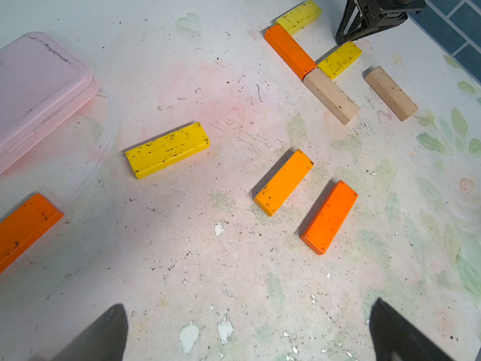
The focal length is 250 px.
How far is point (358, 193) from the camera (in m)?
0.327
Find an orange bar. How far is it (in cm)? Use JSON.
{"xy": [277, 36], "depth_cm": 36.4}
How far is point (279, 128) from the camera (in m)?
0.332
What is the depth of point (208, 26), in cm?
36.4
